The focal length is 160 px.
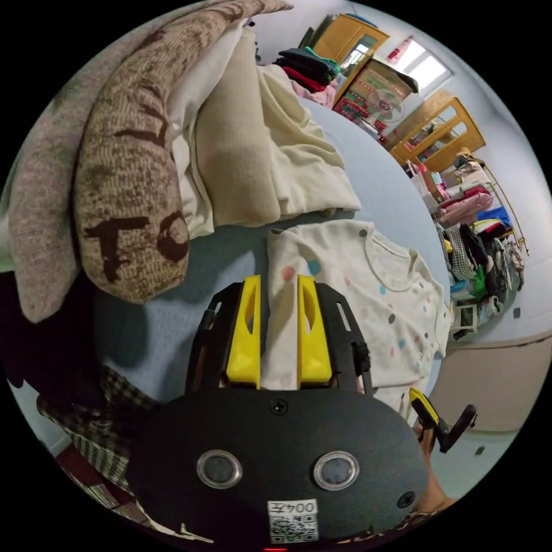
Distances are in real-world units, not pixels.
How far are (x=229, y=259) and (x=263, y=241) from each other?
58mm

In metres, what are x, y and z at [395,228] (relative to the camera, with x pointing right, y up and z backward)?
(0.325, 0.146, -0.363)

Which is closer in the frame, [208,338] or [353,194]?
[208,338]

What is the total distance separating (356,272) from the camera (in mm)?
277

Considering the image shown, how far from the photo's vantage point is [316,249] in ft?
0.810

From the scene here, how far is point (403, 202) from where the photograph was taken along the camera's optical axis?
417mm

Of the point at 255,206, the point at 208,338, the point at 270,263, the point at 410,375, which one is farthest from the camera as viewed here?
the point at 410,375

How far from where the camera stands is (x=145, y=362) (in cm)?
16.2

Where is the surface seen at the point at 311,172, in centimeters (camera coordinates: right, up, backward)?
(5.7, 18.0, -23.1)

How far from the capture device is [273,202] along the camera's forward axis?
0.427 ft

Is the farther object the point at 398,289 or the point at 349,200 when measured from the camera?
the point at 398,289

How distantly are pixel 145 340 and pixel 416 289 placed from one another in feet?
1.906

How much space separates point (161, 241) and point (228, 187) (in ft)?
0.269

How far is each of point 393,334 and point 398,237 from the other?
25.4cm

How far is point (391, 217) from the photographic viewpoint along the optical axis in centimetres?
36.6

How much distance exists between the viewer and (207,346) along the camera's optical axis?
0.233 feet

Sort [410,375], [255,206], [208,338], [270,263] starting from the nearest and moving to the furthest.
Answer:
1. [208,338]
2. [255,206]
3. [270,263]
4. [410,375]

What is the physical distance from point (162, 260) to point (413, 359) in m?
0.496

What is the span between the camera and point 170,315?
0.612 ft

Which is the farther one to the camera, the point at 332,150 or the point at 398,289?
the point at 398,289

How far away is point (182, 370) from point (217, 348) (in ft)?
0.558

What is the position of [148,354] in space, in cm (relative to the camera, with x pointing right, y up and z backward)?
(-17.5, -9.9, -16.6)

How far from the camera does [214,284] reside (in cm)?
21.2
